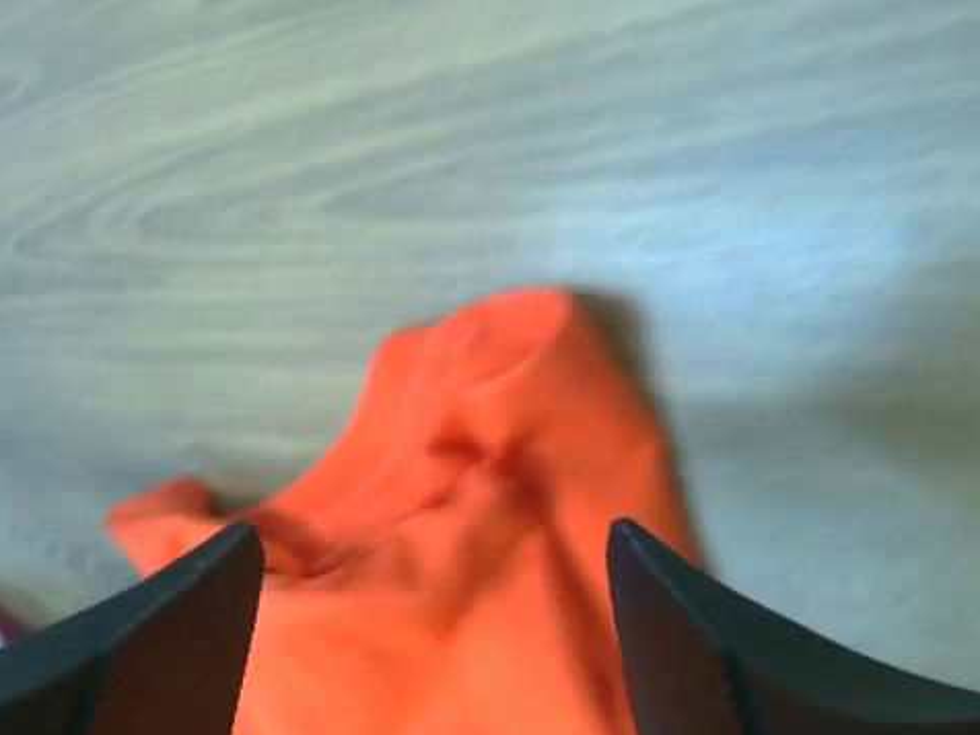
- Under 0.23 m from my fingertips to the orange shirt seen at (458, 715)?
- Yes
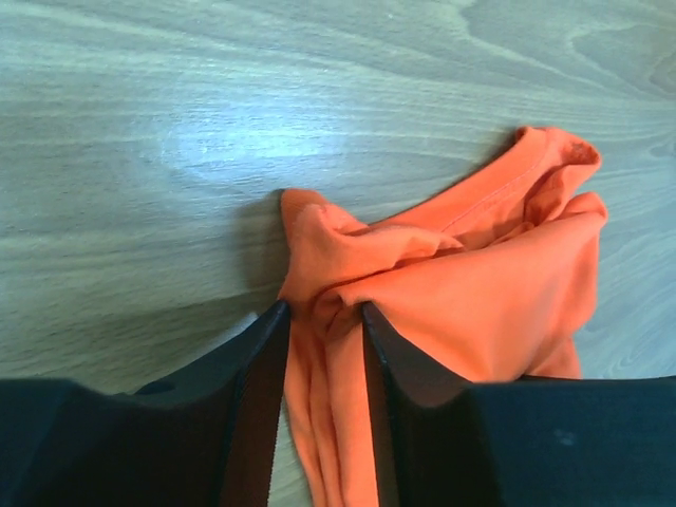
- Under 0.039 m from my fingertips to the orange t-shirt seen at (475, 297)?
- No
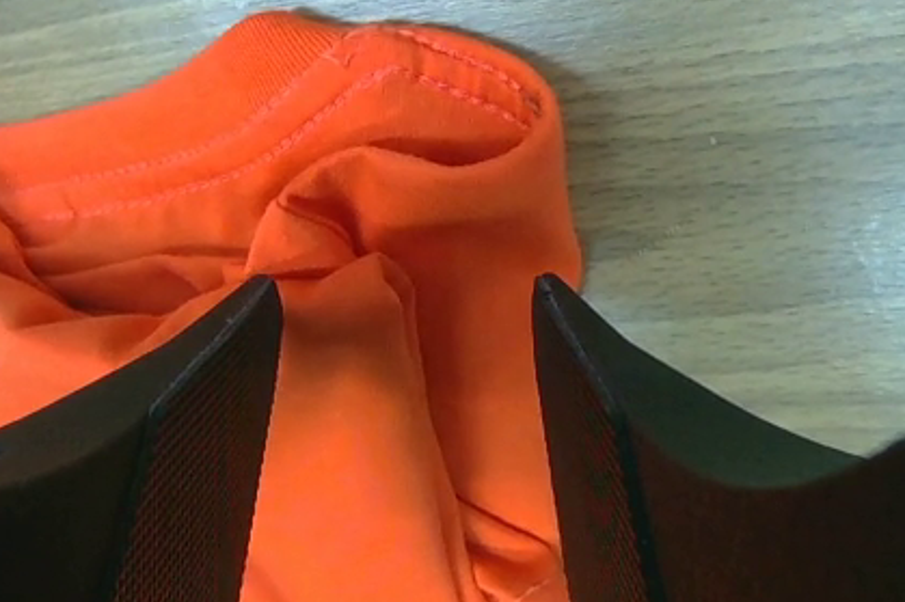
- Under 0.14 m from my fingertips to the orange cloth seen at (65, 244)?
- Yes
